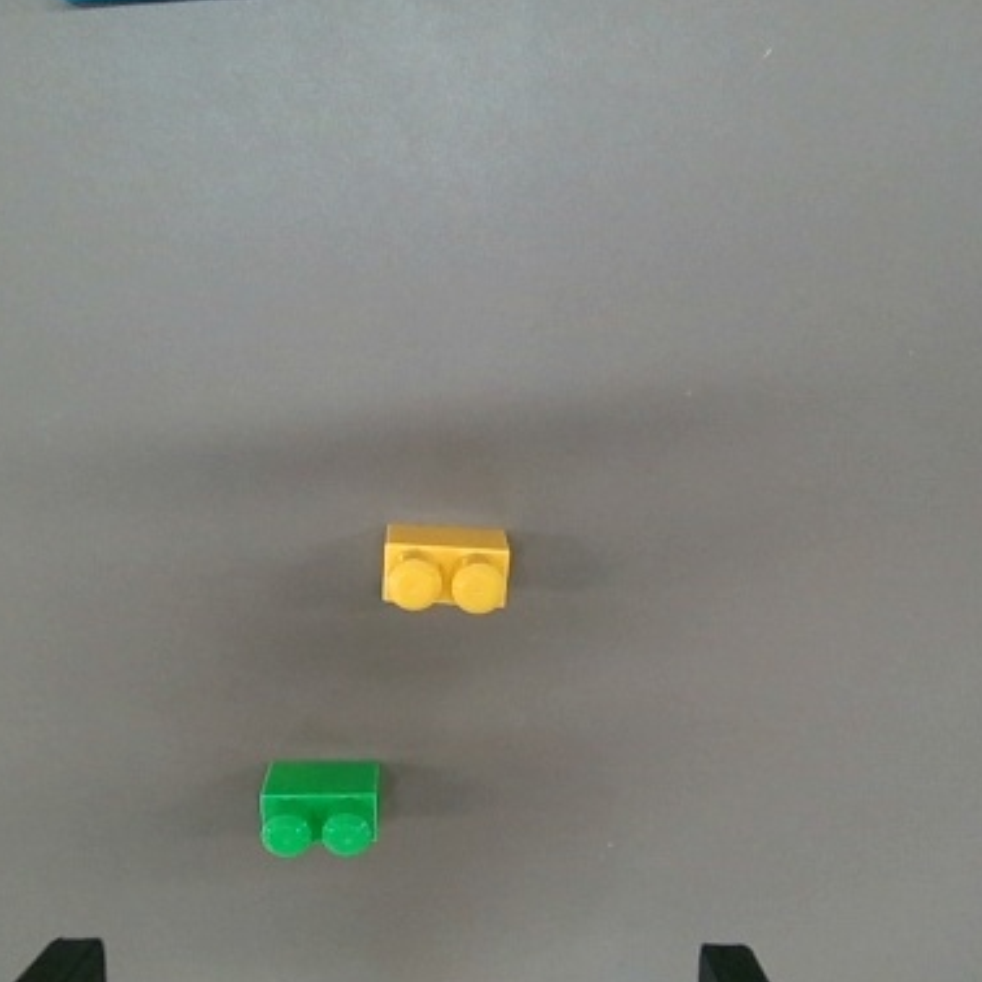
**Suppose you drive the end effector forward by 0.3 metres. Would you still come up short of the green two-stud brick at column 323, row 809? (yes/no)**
yes

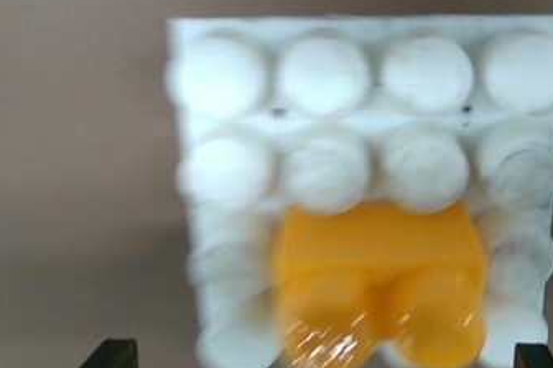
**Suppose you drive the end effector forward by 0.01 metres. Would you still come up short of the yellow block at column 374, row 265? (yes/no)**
yes

